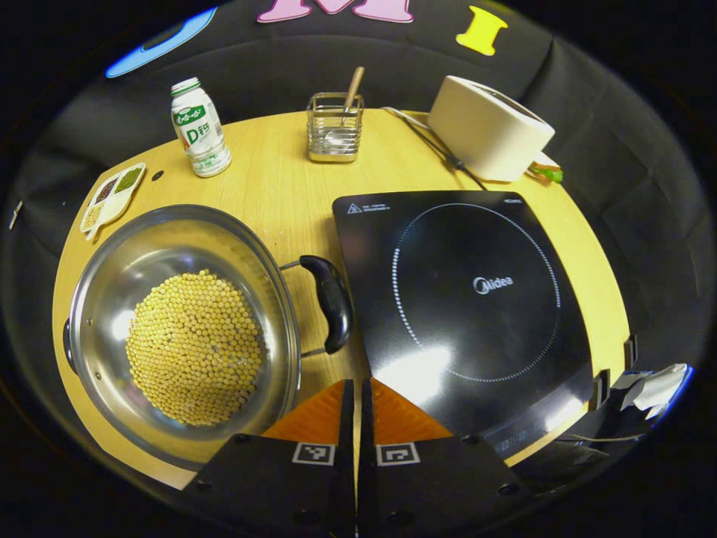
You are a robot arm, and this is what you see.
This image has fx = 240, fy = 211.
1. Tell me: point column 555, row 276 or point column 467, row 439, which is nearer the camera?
Point column 467, row 439
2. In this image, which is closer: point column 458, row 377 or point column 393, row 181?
Point column 458, row 377
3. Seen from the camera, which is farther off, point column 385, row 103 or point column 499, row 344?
Point column 385, row 103
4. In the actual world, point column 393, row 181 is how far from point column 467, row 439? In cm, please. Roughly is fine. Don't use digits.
Thirty-four centimetres
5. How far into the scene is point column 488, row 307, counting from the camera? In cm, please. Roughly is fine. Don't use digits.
Nineteen centimetres
